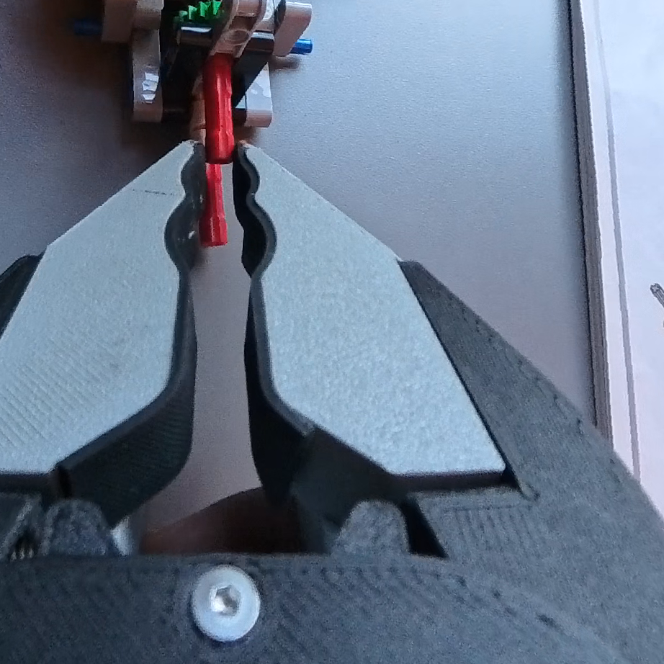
### Distance from camera to the grey-and-black brick assembly at (196, 29) minus distance to the point at (178, 381): what is it? [centimeters] Return JSON.
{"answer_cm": 4.9}

